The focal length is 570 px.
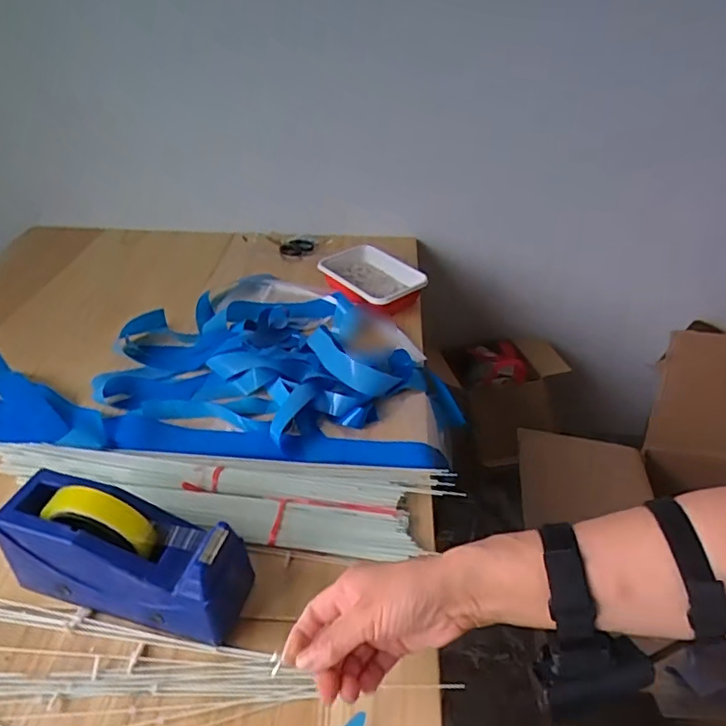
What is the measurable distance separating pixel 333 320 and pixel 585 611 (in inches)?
22.95

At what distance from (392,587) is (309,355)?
1.404ft

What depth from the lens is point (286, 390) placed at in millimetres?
725

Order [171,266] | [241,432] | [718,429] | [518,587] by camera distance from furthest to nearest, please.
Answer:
[171,266]
[718,429]
[241,432]
[518,587]

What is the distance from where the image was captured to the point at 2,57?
1204mm

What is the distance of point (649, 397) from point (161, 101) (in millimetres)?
1187

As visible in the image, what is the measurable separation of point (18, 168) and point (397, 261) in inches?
47.43

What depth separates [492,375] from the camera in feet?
3.556

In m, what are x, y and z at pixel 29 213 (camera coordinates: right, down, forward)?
(-1.011, -0.453, 1.736)

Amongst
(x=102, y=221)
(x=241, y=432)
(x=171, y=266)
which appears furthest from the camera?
(x=102, y=221)

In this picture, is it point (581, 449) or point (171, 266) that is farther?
point (171, 266)

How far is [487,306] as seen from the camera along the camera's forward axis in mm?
1153

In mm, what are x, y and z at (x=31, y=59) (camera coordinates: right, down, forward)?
(-688, -630, 1183)

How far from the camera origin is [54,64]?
1.169 m

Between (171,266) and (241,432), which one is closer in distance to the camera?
(241,432)

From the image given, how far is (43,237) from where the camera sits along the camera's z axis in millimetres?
1132

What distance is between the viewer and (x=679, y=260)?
920mm

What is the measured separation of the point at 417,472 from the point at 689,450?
62.4cm

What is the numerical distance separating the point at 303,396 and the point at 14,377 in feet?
1.246

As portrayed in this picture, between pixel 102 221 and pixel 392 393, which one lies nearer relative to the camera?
pixel 392 393

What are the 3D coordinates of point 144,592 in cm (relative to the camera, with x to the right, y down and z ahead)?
(-17.6, 18.5, 46.6)

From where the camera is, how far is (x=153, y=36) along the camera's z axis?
0.952m

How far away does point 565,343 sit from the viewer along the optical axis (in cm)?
118.0
